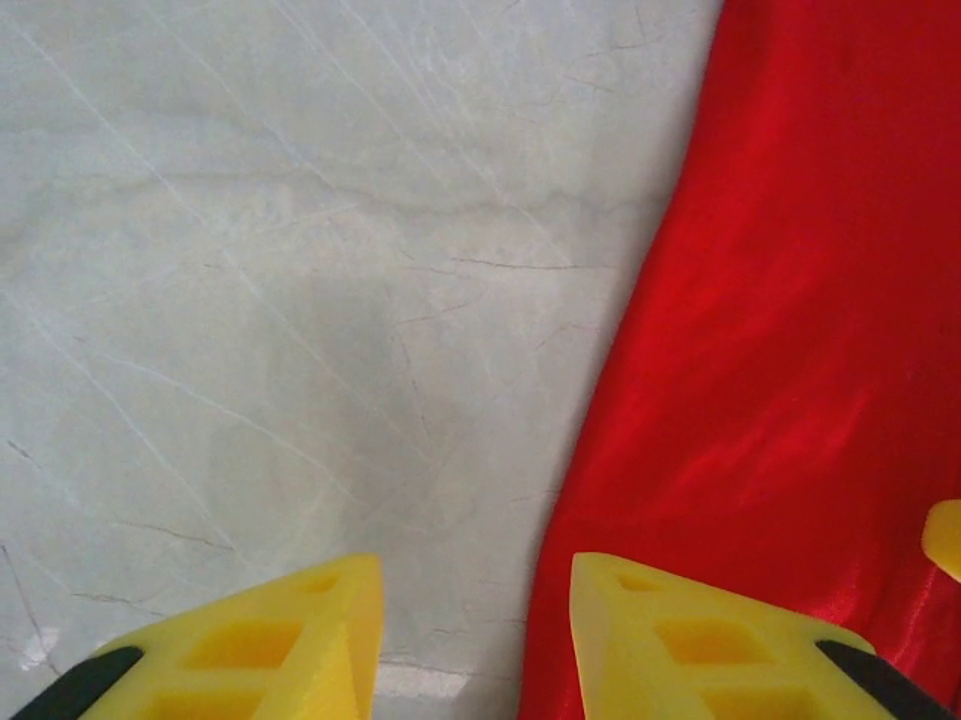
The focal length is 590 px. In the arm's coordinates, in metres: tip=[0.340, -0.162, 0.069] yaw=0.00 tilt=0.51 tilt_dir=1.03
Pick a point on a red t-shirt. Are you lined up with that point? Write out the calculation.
Red t-shirt: pixel (796, 300)
Going straight down, the gripper lands at: (418, 506)
Offset right in the picture ≈ 0.099 m
Offset up in the picture ≈ 0.050 m
Picture right, in the arm's axes = (cos(yaw), sin(yaw)) = (cos(0.00), sin(0.00)) = (1.000, 0.000)
Picture up, in the arm's axes = (-sin(yaw), cos(yaw)) = (0.000, 1.000)
Move = offset right × picture right + offset up × picture up = 0.099 × (1.000, 0.000) + 0.050 × (0.000, 1.000) = (0.099, 0.050) m
Target = tip + move = (0.340, -0.162) + (0.099, 0.050) = (0.439, -0.112) m
Distance to move = √(0.099² + 0.050²) = 0.111 m
Lined up (within 0.02 m)? 0.111 ≥ 0.02, so no
